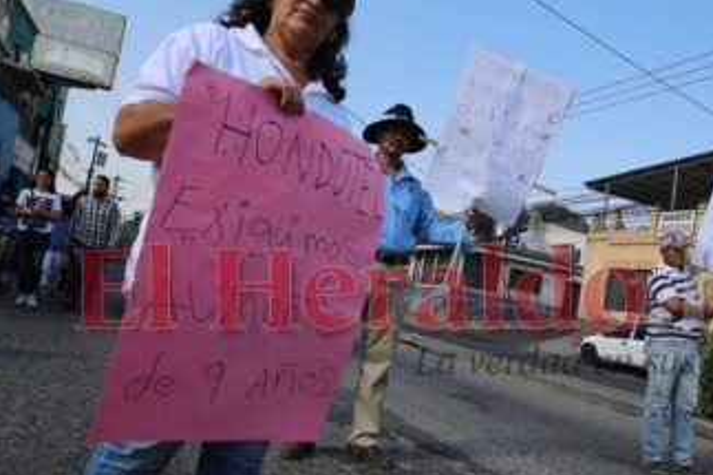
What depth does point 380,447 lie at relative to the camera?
469 cm

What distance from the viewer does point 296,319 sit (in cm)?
208

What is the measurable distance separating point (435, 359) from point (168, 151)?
1085 cm

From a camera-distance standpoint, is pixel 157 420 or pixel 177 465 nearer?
pixel 157 420

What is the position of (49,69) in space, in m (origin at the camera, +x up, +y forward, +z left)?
(7.16, 35.64, 13.15)

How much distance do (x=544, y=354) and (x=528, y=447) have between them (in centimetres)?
1828

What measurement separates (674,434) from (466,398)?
2872 millimetres

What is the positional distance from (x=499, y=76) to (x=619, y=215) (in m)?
26.8

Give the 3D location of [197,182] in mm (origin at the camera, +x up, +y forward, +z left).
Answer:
(129, 1920, 376)

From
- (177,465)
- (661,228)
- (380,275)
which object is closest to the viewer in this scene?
(177,465)

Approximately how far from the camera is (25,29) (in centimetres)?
3484

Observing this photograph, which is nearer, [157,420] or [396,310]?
[157,420]

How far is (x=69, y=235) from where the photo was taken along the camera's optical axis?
10884 millimetres

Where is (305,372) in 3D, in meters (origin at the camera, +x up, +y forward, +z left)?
(-0.37, 2.12, 0.14)

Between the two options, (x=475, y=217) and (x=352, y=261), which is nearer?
(x=352, y=261)

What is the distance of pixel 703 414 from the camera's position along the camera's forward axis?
8.80m

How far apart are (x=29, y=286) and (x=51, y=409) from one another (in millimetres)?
6547

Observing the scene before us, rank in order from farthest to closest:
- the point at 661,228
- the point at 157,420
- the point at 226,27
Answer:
the point at 661,228 → the point at 226,27 → the point at 157,420

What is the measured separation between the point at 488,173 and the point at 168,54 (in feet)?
9.97

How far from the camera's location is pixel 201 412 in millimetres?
1896

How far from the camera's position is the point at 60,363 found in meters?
6.06

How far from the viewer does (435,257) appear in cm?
3902

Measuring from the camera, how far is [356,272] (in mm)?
2192
